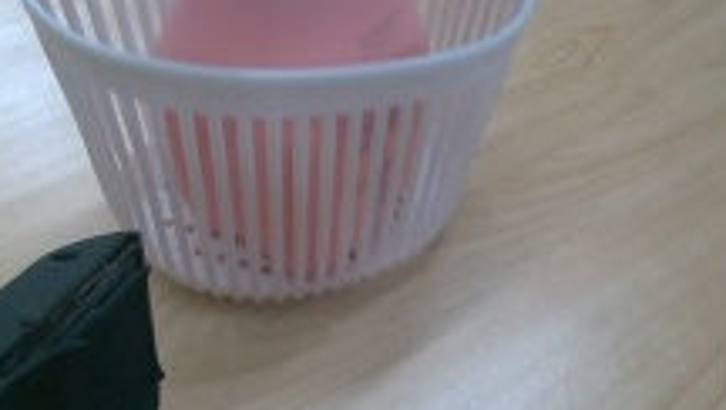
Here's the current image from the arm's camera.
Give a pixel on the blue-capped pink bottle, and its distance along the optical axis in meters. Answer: Not found.
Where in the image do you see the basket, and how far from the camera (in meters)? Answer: (277, 196), 0.203m
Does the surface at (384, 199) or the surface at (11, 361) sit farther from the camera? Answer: surface at (384, 199)
